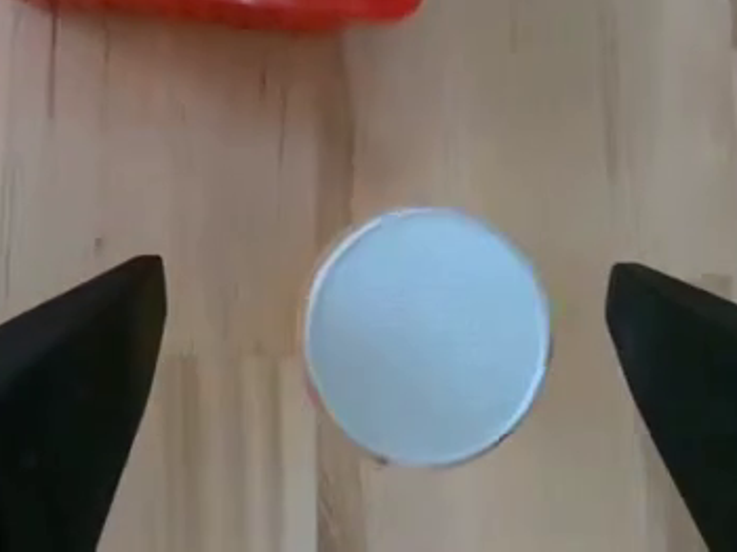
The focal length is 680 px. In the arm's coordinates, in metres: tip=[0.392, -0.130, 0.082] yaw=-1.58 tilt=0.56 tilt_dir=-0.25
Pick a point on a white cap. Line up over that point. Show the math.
White cap: pixel (426, 336)
Going straight down, the gripper lands at: (382, 299)
Error right in the image ≈ 0.008 m
Error up in the image ≈ -0.006 m
Image right, in the arm's axes = (cos(yaw), sin(yaw)) = (cos(-1.58), sin(-1.58)) = (-0.009, -1.000)
Image up, in the arm's axes = (-sin(yaw), cos(yaw)) = (1.000, -0.009)
Move = error right × image right + error up × image up = 0.008 × (-0.009, -1.000) + (-0.006) × (1.000, -0.009) = (-0.006, -0.008) m
Target = tip + move = (0.392, -0.130) + (-0.006, -0.008) = (0.386, -0.138) m
Length of the move = √((-0.006)² + (-0.008)²) = 0.010 m
Lined up before moving (within 0.02 m)? 0.010 < 0.02, so yes
